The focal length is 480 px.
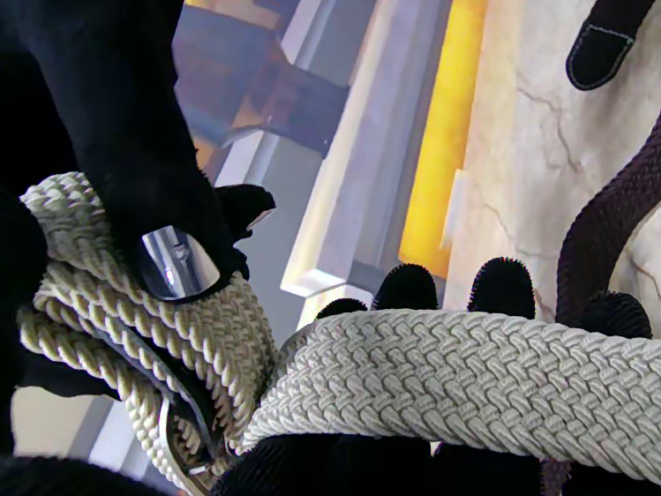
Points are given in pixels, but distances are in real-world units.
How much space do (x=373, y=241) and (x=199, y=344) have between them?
451 millimetres

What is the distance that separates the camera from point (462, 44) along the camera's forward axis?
71.1 centimetres

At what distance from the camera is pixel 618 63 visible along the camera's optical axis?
11.18 inches

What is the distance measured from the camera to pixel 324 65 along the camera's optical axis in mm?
630

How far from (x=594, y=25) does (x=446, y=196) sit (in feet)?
1.09

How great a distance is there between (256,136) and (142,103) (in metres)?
0.48

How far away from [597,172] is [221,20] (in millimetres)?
512

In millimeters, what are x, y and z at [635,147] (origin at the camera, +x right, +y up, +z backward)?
(164, 54, -247)

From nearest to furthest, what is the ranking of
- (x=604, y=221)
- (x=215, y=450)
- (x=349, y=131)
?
(x=215, y=450) → (x=604, y=221) → (x=349, y=131)

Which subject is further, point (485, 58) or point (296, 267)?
point (485, 58)

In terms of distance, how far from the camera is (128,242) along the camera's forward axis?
9.7cm

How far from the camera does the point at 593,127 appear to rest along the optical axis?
300 millimetres

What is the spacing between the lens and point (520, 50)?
51.4 cm

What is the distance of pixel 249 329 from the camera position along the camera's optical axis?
0.363 feet

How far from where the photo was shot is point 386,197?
0.57m

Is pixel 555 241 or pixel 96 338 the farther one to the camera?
pixel 555 241

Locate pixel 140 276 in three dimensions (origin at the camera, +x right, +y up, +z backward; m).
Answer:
(-0.037, -0.006, -0.099)

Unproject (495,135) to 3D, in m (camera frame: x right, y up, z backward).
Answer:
(0.183, 0.124, -0.520)

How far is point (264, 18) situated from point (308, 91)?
0.12m

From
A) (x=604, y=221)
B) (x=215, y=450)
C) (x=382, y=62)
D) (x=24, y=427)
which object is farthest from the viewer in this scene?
(x=382, y=62)

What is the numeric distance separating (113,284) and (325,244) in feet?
1.42

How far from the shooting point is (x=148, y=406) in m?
0.11

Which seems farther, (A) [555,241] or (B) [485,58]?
(B) [485,58]
